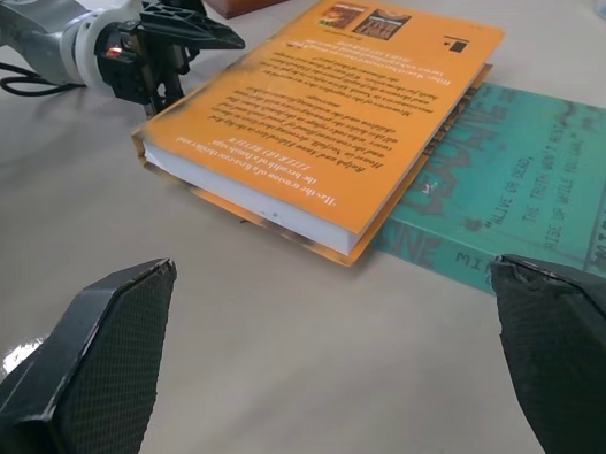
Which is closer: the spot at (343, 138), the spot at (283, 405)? I'd say the spot at (283, 405).
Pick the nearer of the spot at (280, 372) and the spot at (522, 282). Going with the spot at (522, 282).
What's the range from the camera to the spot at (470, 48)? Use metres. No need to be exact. About 0.33 m from the camera.
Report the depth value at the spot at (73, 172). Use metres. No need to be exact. The camera is 0.35 m from the spot at (73, 172).
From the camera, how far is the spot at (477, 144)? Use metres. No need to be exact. Looks like 0.30 m.
